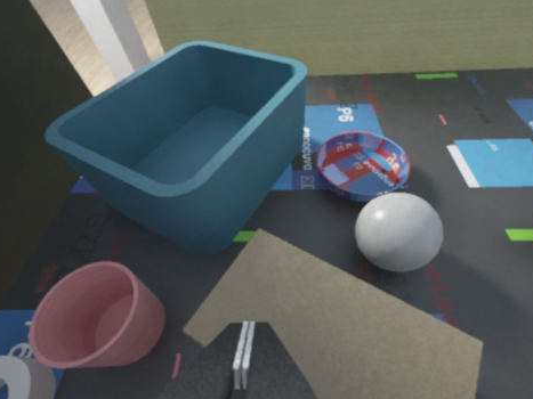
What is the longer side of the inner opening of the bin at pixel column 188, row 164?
166 millimetres
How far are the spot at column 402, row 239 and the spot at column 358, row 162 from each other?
125 millimetres
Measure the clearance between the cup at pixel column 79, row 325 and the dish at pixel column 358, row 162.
166 millimetres
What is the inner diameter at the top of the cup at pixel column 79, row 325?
53 millimetres
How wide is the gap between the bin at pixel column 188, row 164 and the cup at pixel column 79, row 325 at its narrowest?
38 millimetres
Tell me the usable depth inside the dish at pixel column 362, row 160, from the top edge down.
16 millimetres
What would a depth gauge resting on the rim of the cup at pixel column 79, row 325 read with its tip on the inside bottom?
45 millimetres
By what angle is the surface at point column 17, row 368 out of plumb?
90°
